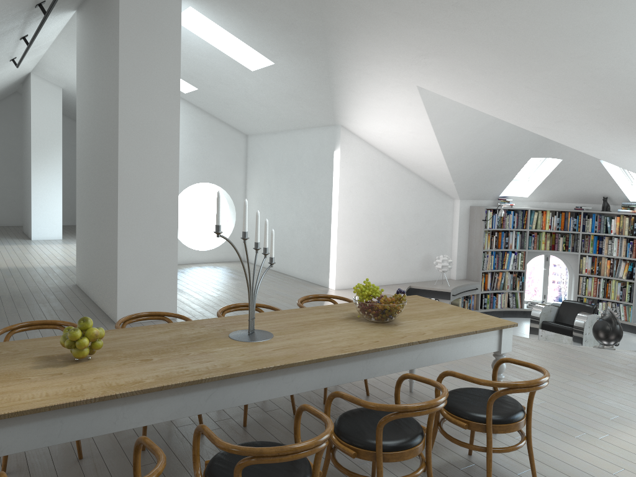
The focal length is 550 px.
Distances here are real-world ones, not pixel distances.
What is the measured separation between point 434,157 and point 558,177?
2.79 metres

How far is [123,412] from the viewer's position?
2403mm

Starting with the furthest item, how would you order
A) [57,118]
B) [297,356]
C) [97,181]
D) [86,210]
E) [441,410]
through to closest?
[57,118], [86,210], [97,181], [441,410], [297,356]

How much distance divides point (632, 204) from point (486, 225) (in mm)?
2438

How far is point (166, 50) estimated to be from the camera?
6393 millimetres

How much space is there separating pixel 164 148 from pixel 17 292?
3368 mm

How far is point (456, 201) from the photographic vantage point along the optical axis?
1008cm

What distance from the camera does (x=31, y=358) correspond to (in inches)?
108

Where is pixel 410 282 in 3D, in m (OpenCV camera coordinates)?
(1.62, 1.06, 9.68)

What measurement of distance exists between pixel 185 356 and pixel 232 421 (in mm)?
1290

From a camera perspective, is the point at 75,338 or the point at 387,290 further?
the point at 387,290

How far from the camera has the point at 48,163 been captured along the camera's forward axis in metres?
13.9

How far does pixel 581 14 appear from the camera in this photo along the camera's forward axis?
13.8 feet

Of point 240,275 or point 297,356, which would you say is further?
point 240,275

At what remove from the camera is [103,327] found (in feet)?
20.4

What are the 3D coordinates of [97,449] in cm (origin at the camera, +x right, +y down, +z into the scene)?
(-139, 143, 346)

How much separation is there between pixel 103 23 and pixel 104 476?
5474 millimetres

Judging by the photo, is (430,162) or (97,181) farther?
(430,162)

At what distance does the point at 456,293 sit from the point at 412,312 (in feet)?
18.7

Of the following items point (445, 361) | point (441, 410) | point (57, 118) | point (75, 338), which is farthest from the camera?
point (57, 118)

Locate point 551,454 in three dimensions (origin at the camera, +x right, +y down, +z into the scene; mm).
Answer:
(1524, 1518, 3597)

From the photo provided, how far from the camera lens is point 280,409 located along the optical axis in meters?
4.15

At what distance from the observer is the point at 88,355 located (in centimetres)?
281
